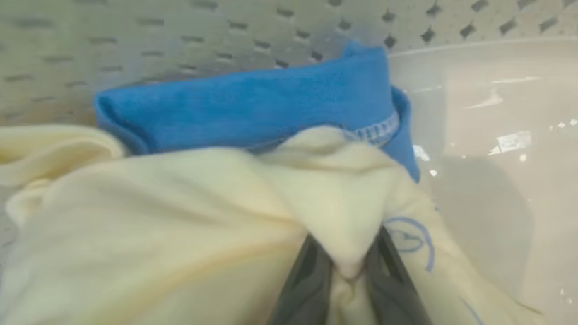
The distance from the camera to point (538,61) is 11.6cm.
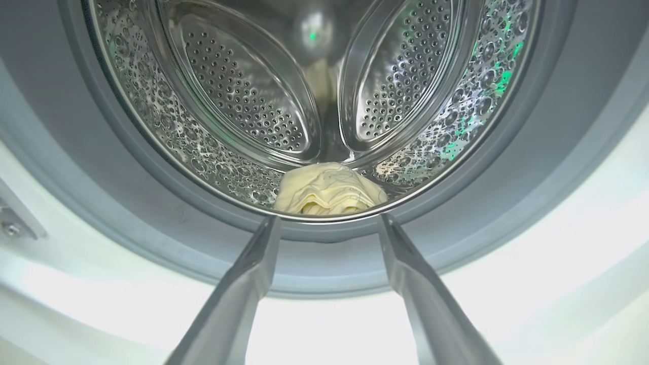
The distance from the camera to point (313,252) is 22.1cm.
